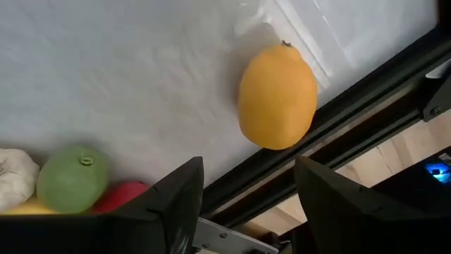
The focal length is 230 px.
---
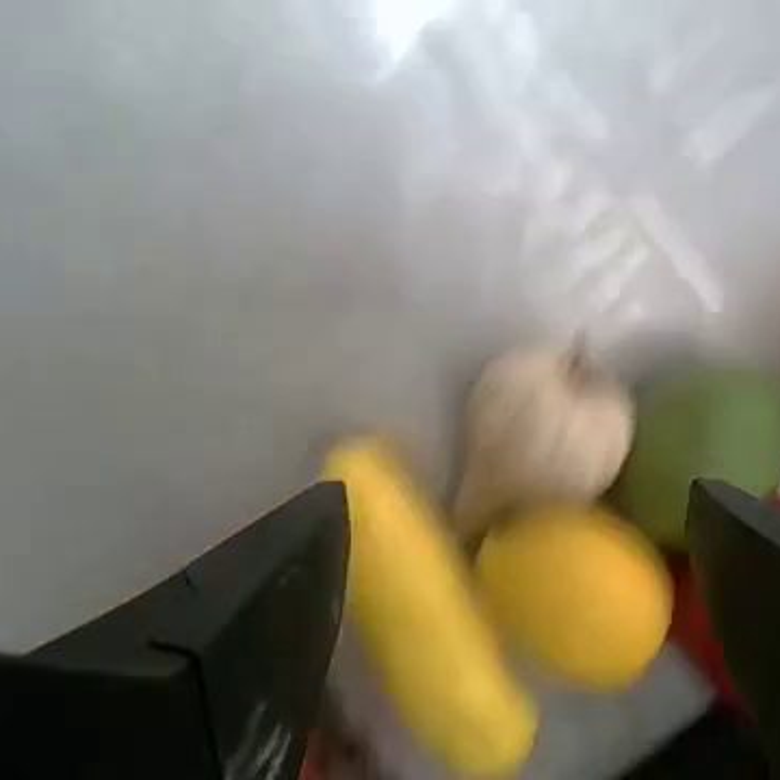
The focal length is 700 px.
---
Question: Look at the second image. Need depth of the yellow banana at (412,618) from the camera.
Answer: 0.208m

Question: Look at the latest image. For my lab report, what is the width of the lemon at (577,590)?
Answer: 0.062m

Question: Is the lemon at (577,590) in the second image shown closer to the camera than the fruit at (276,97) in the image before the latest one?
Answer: no

